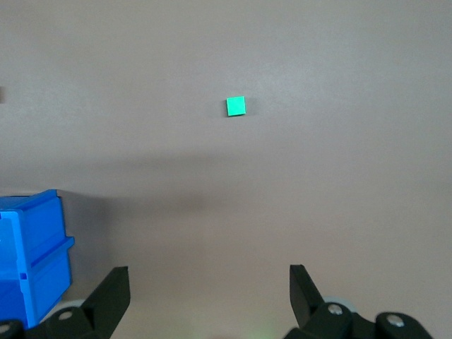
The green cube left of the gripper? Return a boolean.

False

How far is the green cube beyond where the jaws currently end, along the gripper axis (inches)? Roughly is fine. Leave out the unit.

16

